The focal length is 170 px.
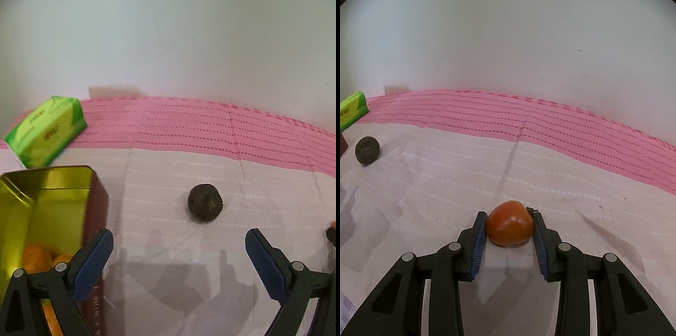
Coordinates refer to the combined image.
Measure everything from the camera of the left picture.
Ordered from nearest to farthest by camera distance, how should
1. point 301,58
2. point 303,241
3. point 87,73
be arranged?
point 303,241, point 301,58, point 87,73

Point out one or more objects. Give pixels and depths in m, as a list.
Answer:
- glossy green packet (46, 132): 0.205 m
- gold-lined metal tin (40, 182): 0.184 m
- pale woven cloth (278, 205): 0.187 m

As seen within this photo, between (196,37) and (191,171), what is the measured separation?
229 millimetres

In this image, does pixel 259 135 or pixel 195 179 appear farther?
pixel 259 135

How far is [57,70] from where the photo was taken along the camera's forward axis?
0.282 m

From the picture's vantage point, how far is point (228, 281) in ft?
0.450

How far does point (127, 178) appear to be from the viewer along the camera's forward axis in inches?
8.46

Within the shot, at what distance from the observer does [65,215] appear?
0.589 feet

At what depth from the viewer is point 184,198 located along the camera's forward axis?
0.643 feet

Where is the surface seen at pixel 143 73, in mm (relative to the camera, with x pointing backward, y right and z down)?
(-297, -48, -181)

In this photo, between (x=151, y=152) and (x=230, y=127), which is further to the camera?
(x=230, y=127)

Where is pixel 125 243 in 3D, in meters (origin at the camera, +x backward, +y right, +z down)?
(-0.164, -0.045, 0.078)

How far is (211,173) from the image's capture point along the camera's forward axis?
8.59 inches

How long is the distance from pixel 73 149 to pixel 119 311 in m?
0.238

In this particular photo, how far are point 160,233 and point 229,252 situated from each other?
0.075 m

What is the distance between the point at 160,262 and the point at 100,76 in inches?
13.68

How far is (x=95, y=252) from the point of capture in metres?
0.079

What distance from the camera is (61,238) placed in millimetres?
162
